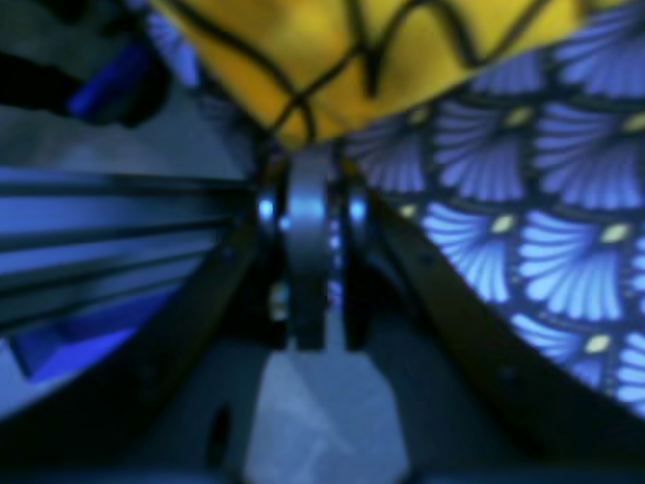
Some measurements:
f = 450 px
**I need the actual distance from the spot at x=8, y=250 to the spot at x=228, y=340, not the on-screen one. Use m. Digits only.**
0.16

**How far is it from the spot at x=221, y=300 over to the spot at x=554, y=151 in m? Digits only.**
0.09

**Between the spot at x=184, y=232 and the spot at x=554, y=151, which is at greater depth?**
spot at x=184, y=232

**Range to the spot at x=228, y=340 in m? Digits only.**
0.07

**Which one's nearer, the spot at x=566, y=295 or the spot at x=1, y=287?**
spot at x=566, y=295

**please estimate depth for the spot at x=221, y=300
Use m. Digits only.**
0.07

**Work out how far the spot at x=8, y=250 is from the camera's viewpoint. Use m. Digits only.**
0.18

